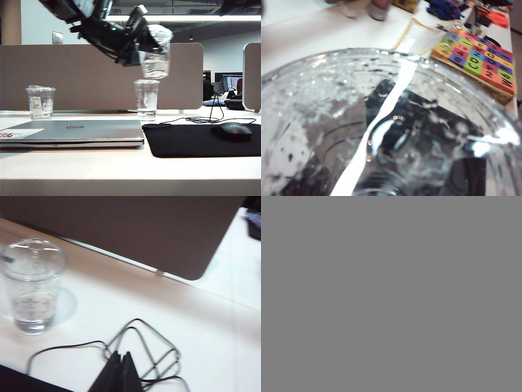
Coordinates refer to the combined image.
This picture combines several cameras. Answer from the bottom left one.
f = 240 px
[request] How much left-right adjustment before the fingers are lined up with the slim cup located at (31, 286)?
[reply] 0.154 metres to the left.
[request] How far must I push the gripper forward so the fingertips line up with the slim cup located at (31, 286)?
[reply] 0.211 metres.
